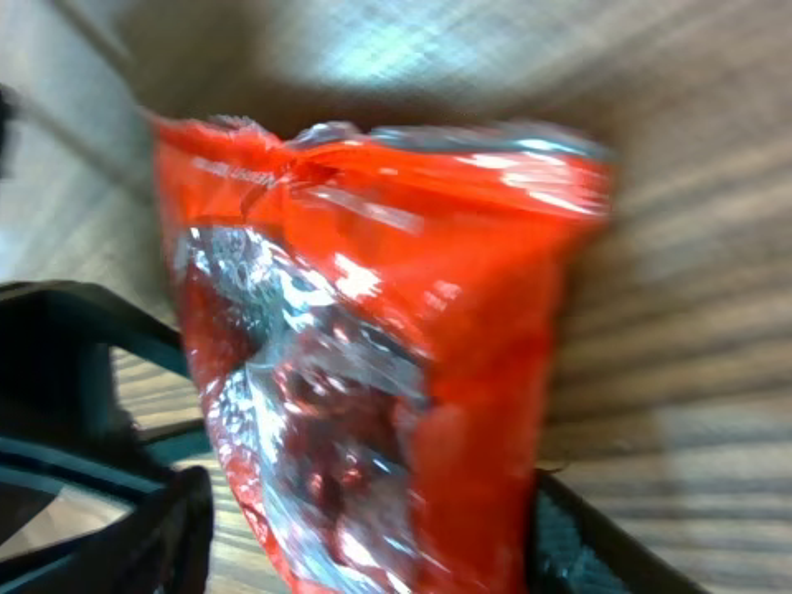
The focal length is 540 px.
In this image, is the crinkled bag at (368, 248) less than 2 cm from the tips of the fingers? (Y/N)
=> N.
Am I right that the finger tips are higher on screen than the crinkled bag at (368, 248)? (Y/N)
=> N.
